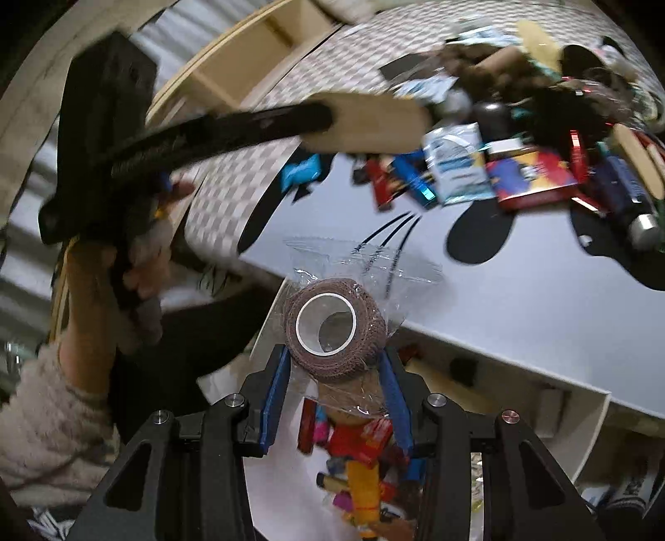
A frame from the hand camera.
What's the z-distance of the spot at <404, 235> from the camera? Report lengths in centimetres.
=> It's about 25.2 cm away.
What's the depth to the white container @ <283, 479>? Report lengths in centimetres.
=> I'd estimate 27.3 cm.
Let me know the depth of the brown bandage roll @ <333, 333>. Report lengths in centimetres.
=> 11.0 cm or so.
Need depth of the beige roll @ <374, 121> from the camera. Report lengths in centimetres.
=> Maybe 13.1 cm.
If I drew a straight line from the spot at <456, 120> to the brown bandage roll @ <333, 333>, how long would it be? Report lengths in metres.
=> roughly 0.286 m
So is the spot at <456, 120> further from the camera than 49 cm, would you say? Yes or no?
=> no
